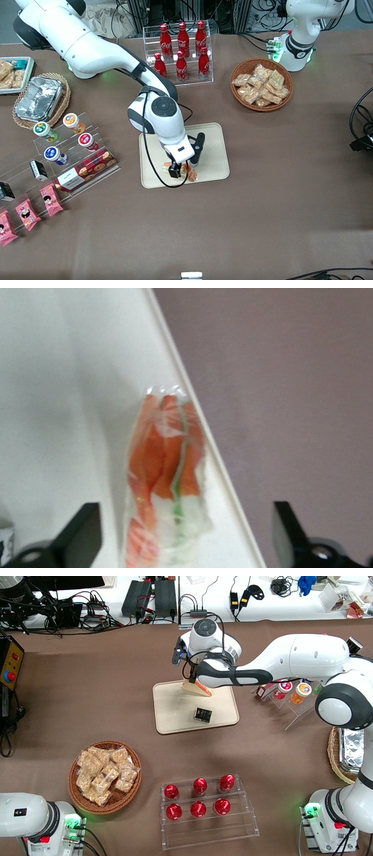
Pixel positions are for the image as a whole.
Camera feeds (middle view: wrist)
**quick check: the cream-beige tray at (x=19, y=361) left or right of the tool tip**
Left.

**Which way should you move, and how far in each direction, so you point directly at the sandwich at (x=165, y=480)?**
Move 1.5 cm left and 0.3 cm up to align with the sandwich at (x=165, y=480).

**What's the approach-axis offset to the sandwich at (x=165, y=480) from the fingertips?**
Approx. 2.5 cm.

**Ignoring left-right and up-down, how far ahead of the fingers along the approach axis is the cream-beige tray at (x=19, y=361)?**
10.8 cm or so.

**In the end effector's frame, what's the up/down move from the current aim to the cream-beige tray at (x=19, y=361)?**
A correction of 6.7 cm up.

